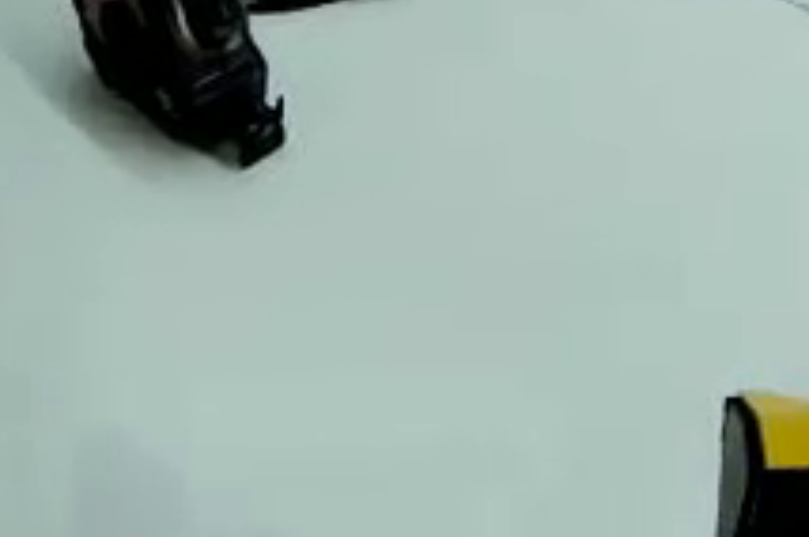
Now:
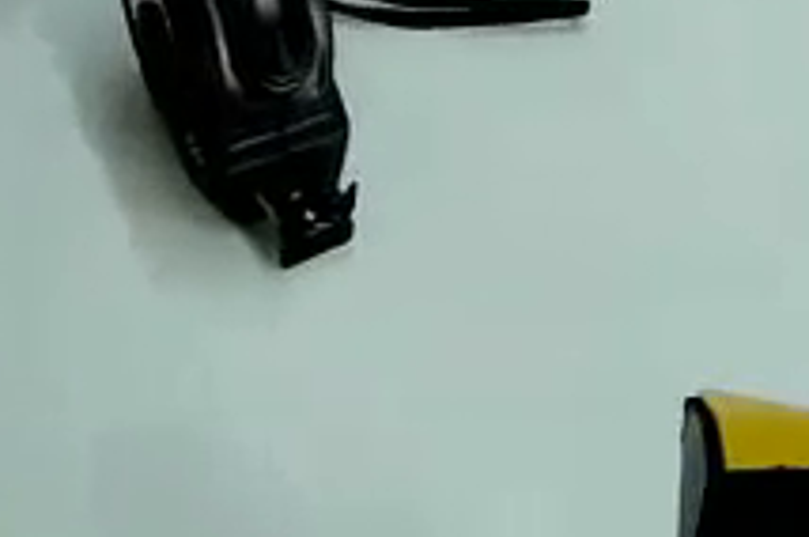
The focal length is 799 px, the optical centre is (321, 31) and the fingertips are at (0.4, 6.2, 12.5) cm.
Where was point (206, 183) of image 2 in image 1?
[171, 122]
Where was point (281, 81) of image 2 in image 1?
[222, 34]
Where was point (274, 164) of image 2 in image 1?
[224, 94]
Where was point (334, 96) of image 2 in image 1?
[252, 45]
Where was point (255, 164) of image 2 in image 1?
[211, 96]
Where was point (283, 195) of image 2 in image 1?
[230, 119]
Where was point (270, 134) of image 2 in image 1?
[218, 72]
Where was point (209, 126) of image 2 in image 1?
[173, 77]
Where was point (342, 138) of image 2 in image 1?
[262, 73]
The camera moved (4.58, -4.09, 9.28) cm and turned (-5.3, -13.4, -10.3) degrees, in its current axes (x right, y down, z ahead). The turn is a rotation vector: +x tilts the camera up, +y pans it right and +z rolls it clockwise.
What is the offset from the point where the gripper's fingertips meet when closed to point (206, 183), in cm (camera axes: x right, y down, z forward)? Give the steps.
In image 1: (171, 122)
Lens distortion: small
With the camera's turn undone = (171, 122) rotated by (5.3, 13.4, 10.3) degrees = (352, 36)
Shift in y = 36 - 183 = -147 px
Pixels from centre = 36 - 31 = 5 px
Depth = (focal length * move down - pixels from centre * move ahead) / shift = (799 * (-4.09) - 5 * 9.28) / (-147) = (-3267.91 - 46.4) / (-147) = -3314.31 / (-147) = 22.5 cm
Right of the camera = (x - centre x) * depth / focal length = (206 - 321) * 22.5 / 799 = -3.2 cm
Down from the camera = (y - centre y) * depth / focal length = (183 - 31) * 22.5 / 799 = 4.3 cm
Offset = (right, down, depth) - fingertips = (-3.2, 4.3, 22.5) - (0.4, 6.2, 12.5) = (-3.6, -1.9, 10.0) cm
Between the fingers? no
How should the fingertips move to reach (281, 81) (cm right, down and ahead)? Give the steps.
In image 1: (222, 34)
Lens distortion: small
With the camera's turn undone = (222, 34) rotated by (5.3, 13.4, 10.3) degrees = (417, -41)
Shift in x = 417 - 281 = 136 px
Pixels from centre = 417 - 321 = 96 px
Depth = (focal length * move right - pixels from centre * move ahead) / shift = (799 * 4.58 - 96 * 9.28) / 136 = (3659.42 - 890.88) / 136 = 2768.54 / 136 = 20.4 cm
Right of the camera = (x - centre x) * depth / focal length = (281 - 321) * 20.4 / 799 = -1.0 cm
Down from the camera = (y - centre y) * depth / focal length = (81 - 31) * 20.4 / 799 = 1.3 cm
Offset = (right, down, depth) - fingertips = (-1.0, 1.3, 20.4) - (0.4, 6.2, 12.5) = (-1.4, -4.9, 7.9) cm
Between the fingers? no
